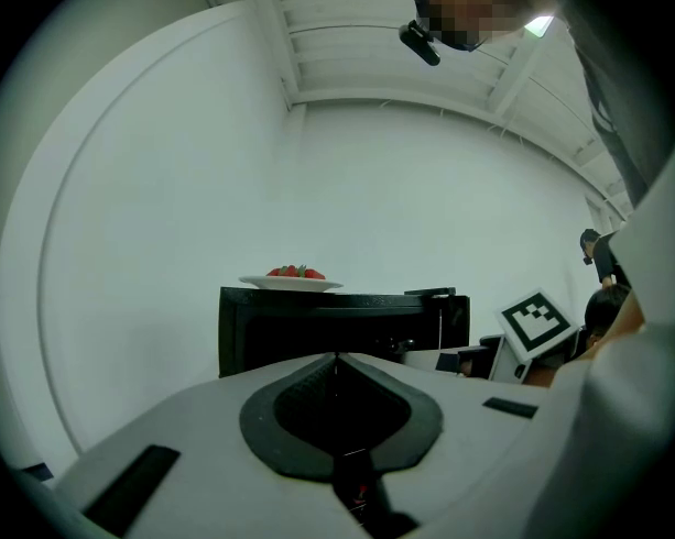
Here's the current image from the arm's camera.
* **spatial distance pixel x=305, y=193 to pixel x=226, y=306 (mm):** 1015
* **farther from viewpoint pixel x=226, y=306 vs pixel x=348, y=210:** pixel x=348, y=210
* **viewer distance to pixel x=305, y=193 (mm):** 1023
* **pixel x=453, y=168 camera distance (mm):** 1006
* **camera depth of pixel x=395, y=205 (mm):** 997
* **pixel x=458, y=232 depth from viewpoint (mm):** 966
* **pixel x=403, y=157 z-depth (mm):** 1027
